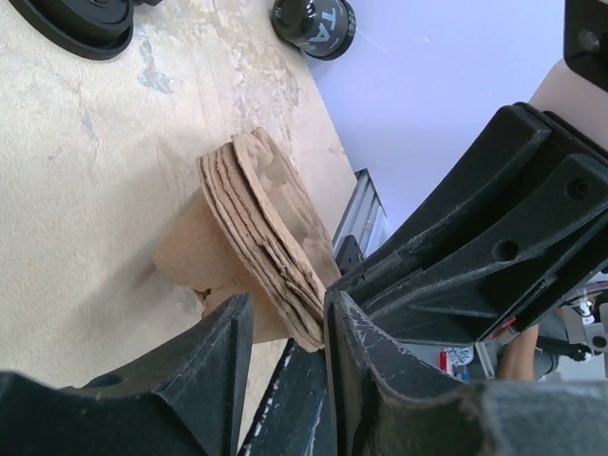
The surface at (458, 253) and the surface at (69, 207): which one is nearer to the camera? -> surface at (458, 253)
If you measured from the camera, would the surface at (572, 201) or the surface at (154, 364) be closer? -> surface at (154, 364)
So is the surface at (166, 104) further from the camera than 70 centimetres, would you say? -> No.
